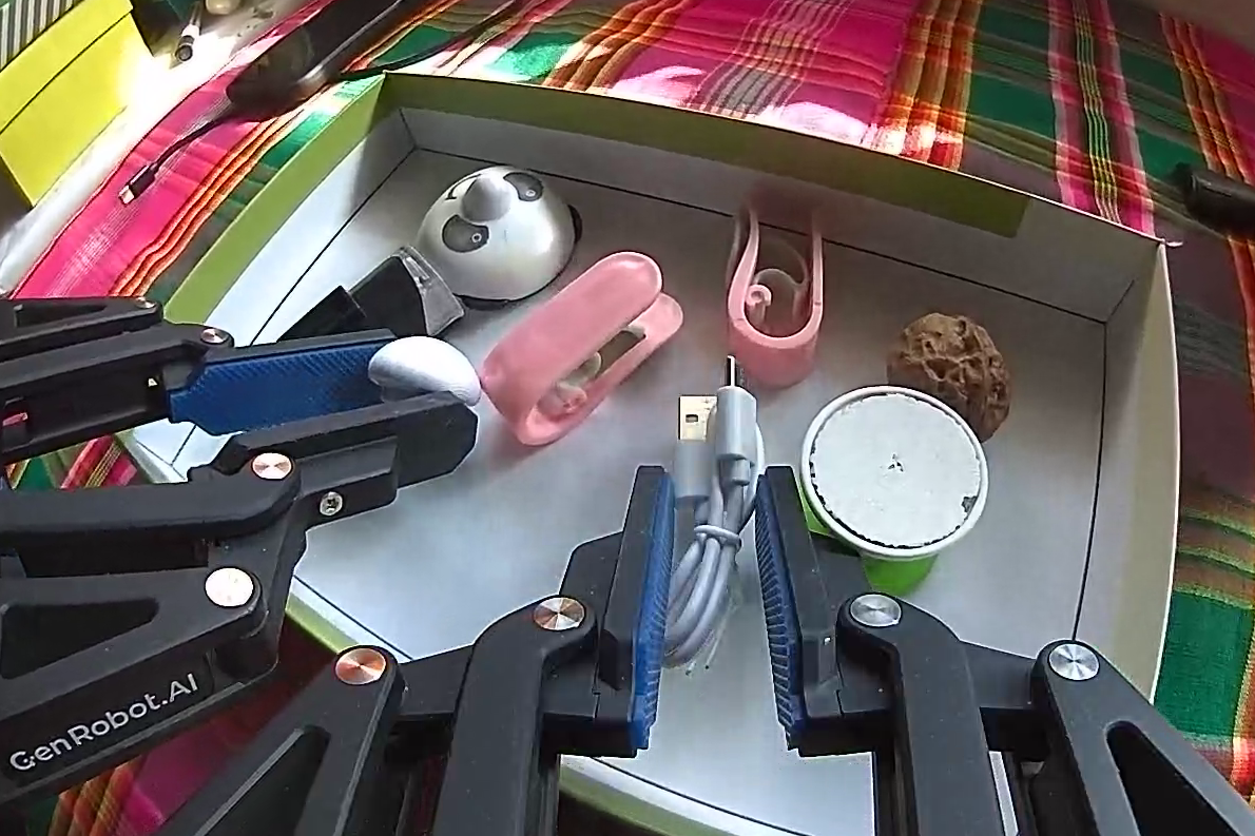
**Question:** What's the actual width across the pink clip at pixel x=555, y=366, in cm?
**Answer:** 2.5 cm

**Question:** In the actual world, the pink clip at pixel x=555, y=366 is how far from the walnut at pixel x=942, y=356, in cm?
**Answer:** 8.1 cm

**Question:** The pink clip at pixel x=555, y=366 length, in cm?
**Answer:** 4.7 cm

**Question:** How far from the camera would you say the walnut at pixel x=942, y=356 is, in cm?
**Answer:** 12.7 cm

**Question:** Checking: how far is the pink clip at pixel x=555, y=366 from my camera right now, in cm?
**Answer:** 13.4 cm

